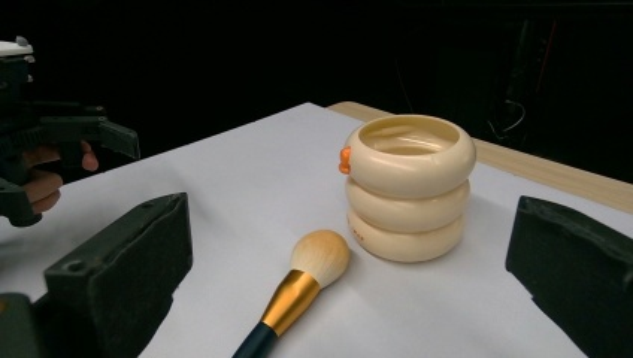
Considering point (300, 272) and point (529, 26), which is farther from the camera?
point (529, 26)

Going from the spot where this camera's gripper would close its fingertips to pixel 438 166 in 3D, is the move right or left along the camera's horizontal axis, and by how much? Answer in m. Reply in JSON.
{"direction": "right", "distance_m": 0.075}

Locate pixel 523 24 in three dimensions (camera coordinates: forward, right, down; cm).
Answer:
(135.0, 86.9, -64.8)

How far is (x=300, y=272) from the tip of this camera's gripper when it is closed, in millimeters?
149

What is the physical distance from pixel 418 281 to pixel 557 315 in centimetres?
19.1

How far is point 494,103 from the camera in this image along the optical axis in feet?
4.434

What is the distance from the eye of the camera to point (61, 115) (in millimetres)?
296

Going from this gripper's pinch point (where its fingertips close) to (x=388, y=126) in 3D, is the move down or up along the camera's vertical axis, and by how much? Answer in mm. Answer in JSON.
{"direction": "up", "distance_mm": 55}

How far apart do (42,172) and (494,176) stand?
0.468m

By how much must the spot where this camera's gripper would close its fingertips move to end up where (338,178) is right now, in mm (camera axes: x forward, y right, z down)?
(287, 18, -7)

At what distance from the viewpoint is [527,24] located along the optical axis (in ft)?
4.397

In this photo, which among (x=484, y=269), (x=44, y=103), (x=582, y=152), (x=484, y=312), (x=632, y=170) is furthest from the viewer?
(x=582, y=152)

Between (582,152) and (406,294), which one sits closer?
(406,294)

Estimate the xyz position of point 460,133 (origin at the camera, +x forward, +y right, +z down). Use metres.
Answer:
(0.249, 0.111, -0.035)

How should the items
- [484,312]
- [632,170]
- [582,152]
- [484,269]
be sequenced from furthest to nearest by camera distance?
[582,152], [632,170], [484,269], [484,312]

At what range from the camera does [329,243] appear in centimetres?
25.7

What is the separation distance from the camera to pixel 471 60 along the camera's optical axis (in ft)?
3.994

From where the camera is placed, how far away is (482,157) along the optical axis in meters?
0.431

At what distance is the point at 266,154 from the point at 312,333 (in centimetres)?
29.7

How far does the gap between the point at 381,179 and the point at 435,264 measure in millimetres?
95

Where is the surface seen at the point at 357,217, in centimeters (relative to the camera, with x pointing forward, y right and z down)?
(27.8, 3.5, 3.3)

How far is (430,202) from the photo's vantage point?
0.775 ft

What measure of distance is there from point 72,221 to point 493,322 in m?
0.447

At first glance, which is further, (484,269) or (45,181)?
(45,181)

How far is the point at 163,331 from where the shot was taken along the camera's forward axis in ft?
0.801

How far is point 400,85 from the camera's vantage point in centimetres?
138.9

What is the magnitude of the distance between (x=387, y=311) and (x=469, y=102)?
125.3 cm
